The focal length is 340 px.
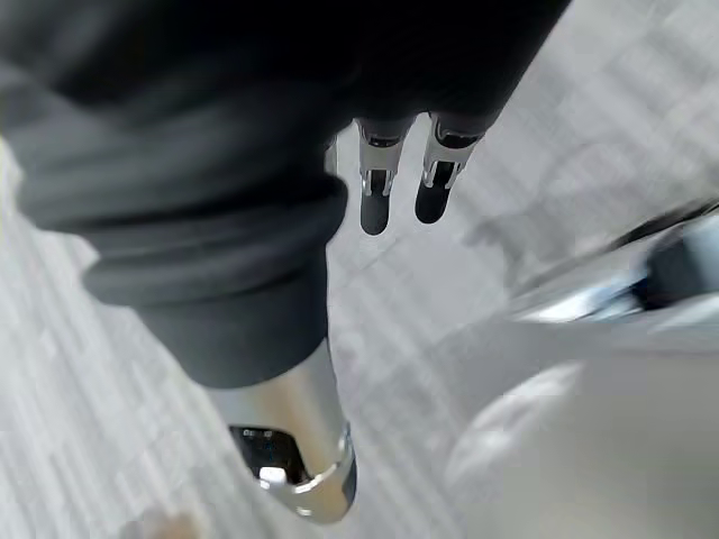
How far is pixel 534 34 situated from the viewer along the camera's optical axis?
0.074 metres

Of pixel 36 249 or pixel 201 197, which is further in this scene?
pixel 36 249

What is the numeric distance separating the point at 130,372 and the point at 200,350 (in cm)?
86.1

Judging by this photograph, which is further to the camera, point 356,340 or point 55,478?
point 55,478

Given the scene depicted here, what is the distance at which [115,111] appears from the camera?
0.156 feet

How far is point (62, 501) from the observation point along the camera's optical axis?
2.750 ft

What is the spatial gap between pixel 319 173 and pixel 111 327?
3.071 feet

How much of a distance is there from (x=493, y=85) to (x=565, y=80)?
1.763 feet

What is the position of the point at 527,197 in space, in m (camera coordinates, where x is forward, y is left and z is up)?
(0.485, -0.254, 0.121)

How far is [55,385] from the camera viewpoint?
0.865 meters

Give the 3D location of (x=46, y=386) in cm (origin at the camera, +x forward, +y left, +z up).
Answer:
(87.8, 78.5, -27.3)

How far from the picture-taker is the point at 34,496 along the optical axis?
34.64 inches

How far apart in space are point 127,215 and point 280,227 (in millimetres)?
25

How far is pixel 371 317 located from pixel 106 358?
0.672 meters

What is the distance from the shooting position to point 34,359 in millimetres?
902

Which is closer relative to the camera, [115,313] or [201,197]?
[201,197]

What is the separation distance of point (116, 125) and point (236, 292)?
0.032 meters

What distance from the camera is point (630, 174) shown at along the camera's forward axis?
447mm

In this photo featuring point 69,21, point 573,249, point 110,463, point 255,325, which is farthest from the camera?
point 110,463

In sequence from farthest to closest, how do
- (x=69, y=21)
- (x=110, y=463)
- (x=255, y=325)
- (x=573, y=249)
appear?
(x=110, y=463) → (x=573, y=249) → (x=255, y=325) → (x=69, y=21)

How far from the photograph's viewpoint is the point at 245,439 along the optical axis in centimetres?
8.5

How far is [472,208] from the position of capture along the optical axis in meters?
0.509

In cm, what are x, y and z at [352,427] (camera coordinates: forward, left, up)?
(55.4, -0.5, -23.7)
